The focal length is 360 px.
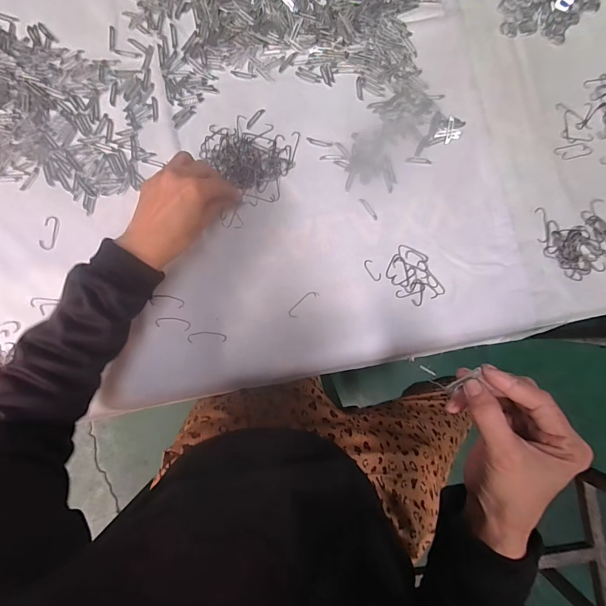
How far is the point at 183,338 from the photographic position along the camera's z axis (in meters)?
0.431

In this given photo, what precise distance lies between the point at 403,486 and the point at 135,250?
1.395 ft

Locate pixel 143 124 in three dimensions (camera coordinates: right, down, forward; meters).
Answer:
(-0.201, -0.225, 0.453)

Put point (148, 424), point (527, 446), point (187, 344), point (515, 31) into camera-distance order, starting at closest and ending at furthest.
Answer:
point (527, 446)
point (187, 344)
point (515, 31)
point (148, 424)

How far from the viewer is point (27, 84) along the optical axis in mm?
447

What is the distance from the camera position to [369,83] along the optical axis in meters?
0.467

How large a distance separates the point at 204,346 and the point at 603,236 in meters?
0.519

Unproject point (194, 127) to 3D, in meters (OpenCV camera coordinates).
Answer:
(-0.137, -0.223, 0.454)

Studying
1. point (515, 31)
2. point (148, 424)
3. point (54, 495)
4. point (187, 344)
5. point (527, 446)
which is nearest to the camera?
point (527, 446)

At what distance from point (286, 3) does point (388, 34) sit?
135 mm

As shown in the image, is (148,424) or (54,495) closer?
(54,495)

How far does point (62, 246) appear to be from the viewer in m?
0.436

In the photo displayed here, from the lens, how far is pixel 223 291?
1.423ft

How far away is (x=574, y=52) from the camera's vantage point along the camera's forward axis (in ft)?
1.565

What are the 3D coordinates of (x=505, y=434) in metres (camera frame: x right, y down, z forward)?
(0.137, 0.089, 0.243)

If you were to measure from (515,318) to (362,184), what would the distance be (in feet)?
0.833

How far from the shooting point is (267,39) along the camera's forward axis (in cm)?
46.0

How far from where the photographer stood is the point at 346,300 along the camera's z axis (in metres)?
0.443

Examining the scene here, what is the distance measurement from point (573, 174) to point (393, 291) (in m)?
0.283

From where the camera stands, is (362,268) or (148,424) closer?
(362,268)

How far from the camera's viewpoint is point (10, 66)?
448 millimetres

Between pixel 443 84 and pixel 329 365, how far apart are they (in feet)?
1.289
